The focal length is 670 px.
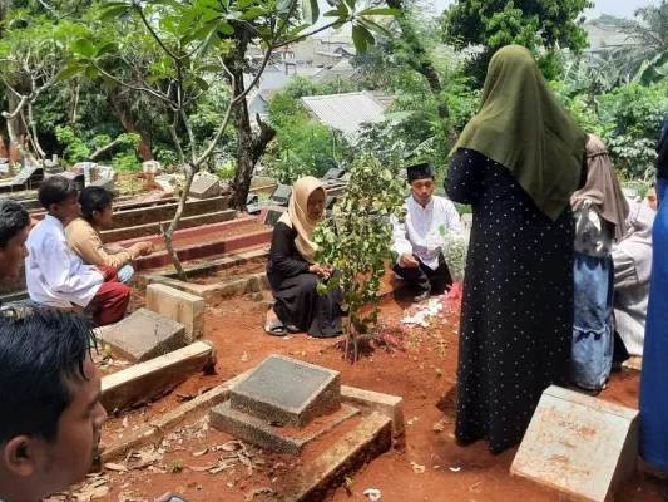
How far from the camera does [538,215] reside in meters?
3.25

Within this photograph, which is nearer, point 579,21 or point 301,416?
point 301,416

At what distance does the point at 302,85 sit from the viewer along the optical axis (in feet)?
106

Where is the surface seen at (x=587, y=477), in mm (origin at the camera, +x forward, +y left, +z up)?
(2892, -1074, -961)

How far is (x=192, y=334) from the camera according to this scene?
16.4 feet

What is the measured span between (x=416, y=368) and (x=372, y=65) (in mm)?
21322

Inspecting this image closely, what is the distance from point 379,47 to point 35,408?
782 inches

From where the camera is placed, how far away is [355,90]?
34.2 meters

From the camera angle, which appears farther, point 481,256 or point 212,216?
point 212,216

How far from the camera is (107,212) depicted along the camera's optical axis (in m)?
5.22

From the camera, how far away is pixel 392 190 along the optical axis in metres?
4.51

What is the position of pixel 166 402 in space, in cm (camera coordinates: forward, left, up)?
(416, 104, -94)

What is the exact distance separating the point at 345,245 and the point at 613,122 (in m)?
13.3

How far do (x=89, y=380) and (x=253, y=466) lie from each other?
2.02 meters

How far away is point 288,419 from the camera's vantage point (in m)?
3.43

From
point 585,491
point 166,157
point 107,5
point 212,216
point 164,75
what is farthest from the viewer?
point 166,157

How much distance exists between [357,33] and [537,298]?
2.19 metres

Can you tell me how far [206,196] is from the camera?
9377 millimetres

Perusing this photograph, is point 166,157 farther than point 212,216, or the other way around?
point 166,157

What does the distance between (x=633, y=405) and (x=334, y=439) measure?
178cm

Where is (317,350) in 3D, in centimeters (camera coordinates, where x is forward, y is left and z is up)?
(497, 12, -73)

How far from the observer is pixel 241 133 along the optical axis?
10021 millimetres

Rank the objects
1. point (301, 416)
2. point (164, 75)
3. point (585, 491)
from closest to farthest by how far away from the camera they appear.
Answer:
point (585, 491) → point (301, 416) → point (164, 75)
